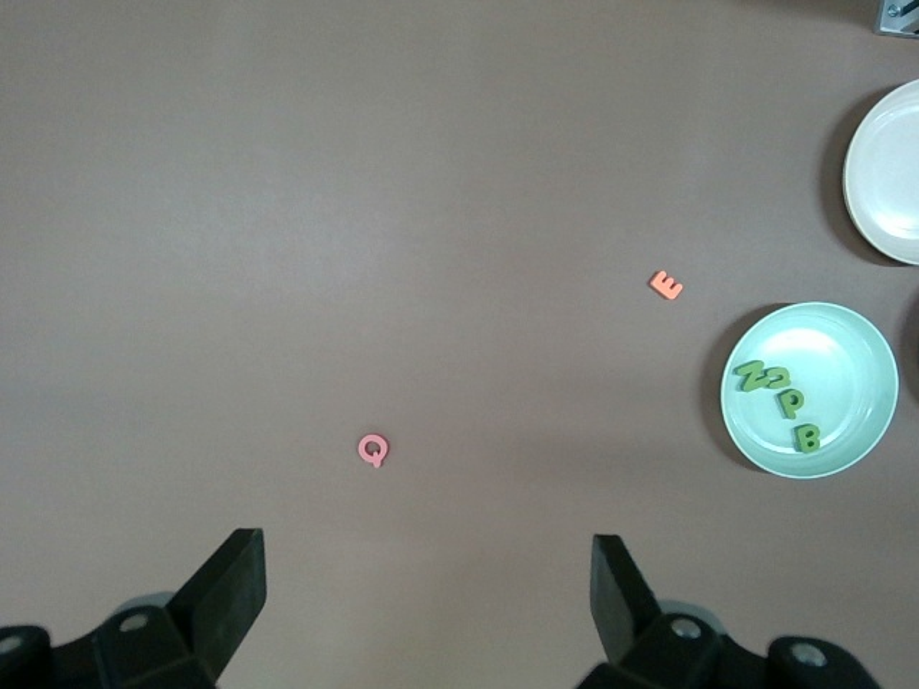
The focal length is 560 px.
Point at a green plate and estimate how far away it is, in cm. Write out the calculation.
Position in the image: (806, 419)
Edge pixels: (809, 303), (809, 477)
Apparent size = 477 - 303 = 174 px
Real size ≈ 19.6 cm
Depth = focal length * real size / apparent size = 560 * 19.6 / 174 = 63.1 cm
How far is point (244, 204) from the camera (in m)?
0.611
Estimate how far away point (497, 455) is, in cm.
64.1
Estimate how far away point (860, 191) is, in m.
0.601
